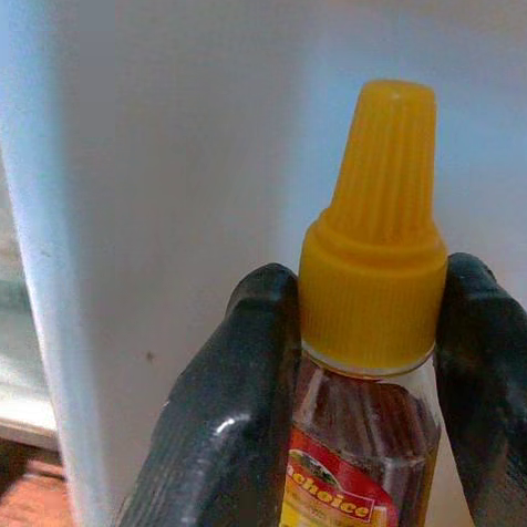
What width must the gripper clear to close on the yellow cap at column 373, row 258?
0.022 metres

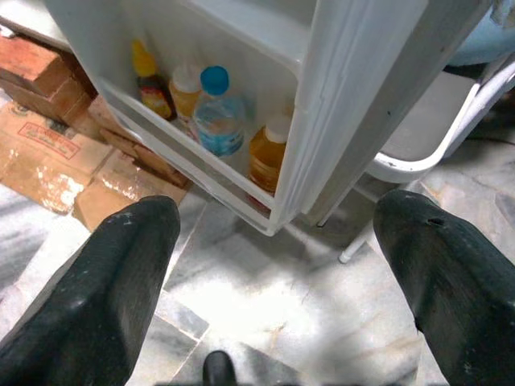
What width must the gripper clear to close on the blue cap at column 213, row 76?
0.031 metres

